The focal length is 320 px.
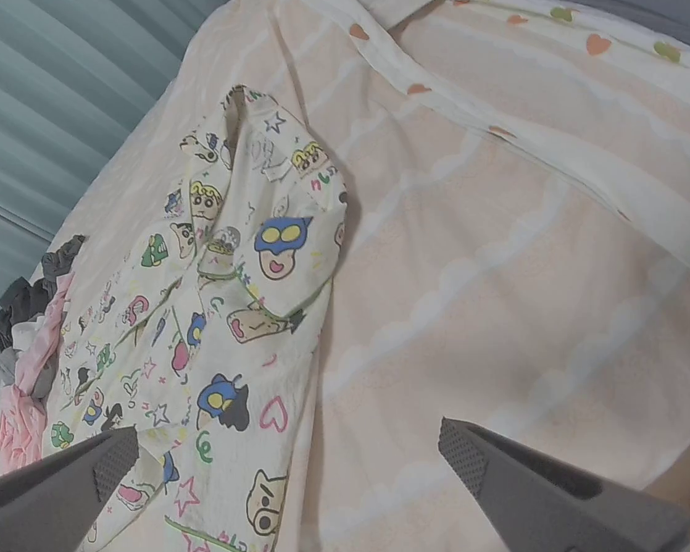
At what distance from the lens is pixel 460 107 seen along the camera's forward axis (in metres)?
0.237

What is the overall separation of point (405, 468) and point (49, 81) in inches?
70.54

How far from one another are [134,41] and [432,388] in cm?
168.4

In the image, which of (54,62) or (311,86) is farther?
(54,62)

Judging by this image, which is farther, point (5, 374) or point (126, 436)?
point (5, 374)

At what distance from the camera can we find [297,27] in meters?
0.311

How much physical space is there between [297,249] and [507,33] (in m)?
0.298

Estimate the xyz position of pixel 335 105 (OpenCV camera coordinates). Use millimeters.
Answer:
(-5, -162, 286)

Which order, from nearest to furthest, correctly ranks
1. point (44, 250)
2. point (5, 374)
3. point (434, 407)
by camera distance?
point (434, 407)
point (5, 374)
point (44, 250)

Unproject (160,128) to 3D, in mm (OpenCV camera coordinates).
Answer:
(-410, -342, 609)

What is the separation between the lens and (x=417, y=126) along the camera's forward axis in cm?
25.3

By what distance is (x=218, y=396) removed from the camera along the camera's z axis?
0.212 m

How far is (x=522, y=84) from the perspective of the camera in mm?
227

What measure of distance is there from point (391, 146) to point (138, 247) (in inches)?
14.18

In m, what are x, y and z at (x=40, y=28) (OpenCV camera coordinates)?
(-1.220, -1.071, 0.728)

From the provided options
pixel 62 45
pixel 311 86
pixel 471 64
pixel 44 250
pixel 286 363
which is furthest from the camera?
pixel 44 250

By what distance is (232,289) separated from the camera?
23.5cm

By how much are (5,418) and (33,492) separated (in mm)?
824

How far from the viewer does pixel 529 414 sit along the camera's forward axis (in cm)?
14.6

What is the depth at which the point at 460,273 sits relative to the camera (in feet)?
0.624

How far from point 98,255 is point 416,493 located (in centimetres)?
73.2

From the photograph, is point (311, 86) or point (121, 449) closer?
point (121, 449)

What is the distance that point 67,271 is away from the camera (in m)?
0.680
